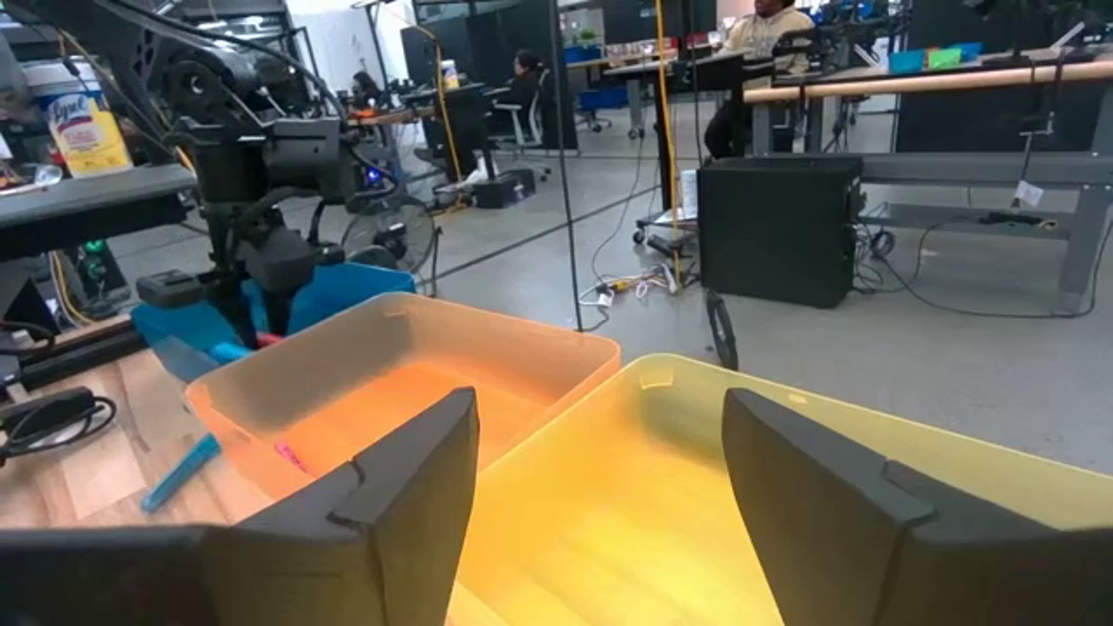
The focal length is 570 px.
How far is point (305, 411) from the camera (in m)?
0.46
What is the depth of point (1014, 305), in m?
2.10
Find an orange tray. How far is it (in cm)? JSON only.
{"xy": [299, 406], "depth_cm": 45.4}
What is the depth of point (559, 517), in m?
0.31
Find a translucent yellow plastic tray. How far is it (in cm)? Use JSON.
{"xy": [609, 545], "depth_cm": 29.5}
